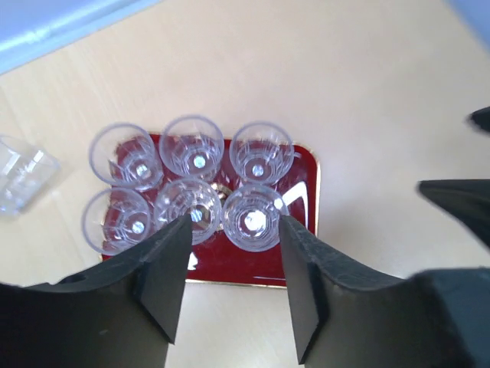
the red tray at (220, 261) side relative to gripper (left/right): Left
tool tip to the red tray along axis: 6.9 centimeters
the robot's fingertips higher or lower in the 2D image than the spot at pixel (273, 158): Lower
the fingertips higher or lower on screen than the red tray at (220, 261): Higher
